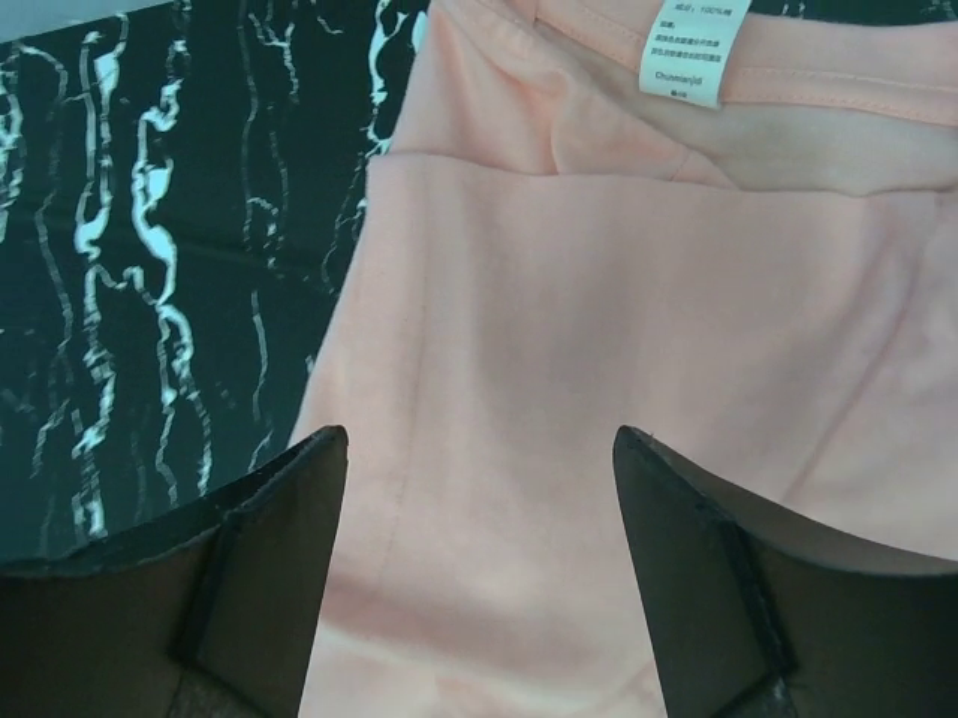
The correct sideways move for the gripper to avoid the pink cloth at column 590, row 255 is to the left.
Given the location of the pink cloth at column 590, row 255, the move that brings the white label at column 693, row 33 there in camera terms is 0.03m left, 0.07m down and 0.02m forward.
